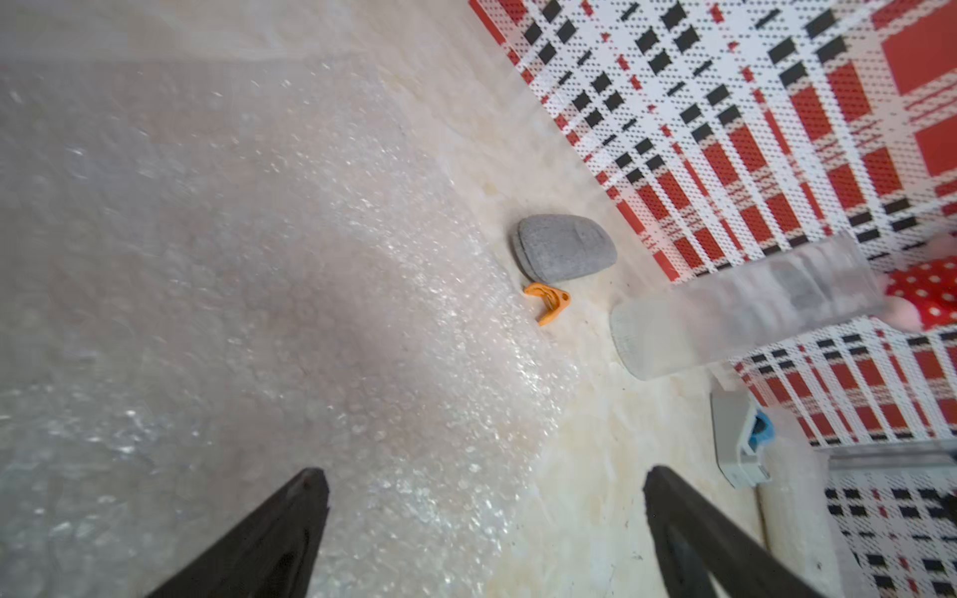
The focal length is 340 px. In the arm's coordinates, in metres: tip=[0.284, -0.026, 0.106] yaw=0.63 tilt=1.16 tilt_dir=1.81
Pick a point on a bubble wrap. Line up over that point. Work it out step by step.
Bubble wrap: at (264, 312)
Going straight down, the gripper lands at: (353, 496)
Error right in the picture ≈ -0.058 m
Error up in the picture ≈ 0.070 m
Picture right, in the arm's axes = (cos(yaw), sin(yaw)) = (cos(0.63), sin(0.63)) = (0.808, 0.589)
Picture up, in the arm's axes = (-sin(yaw), cos(yaw)) = (-0.589, 0.808)
Move = error right * picture right + error up * picture up = -0.058 * (0.808, 0.589) + 0.070 * (-0.589, 0.808) = (-0.088, 0.022) m
Goal = tip + move = (0.284, -0.026) + (-0.088, 0.022) = (0.196, -0.004) m
Distance to move = sqrt((-0.088)^2 + 0.022^2) = 0.091 m
Lined up to begin with (within 0.02 m)? 0.091 >= 0.02, so no
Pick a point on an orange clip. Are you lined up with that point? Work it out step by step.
Orange clip: at (556, 300)
Going straight down, the gripper lands at: (353, 496)
Error right in the picture ≈ 0.155 m
Error up in the picture ≈ 0.150 m
Picture right, in the arm's axes = (cos(yaw), sin(yaw)) = (cos(0.63), sin(0.63)) = (0.808, 0.589)
Picture up, in the arm's axes = (-sin(yaw), cos(yaw)) = (-0.589, 0.808)
Move = error right * picture right + error up * picture up = 0.155 * (0.808, 0.589) + 0.150 * (-0.589, 0.808) = (0.037, 0.212) m
Goal = tip + move = (0.284, -0.026) + (0.037, 0.212) = (0.321, 0.186) m
Distance to move = sqrt(0.037^2 + 0.212^2) = 0.215 m
Lined up (within 0.02 m)? 0.215 >= 0.02, so no
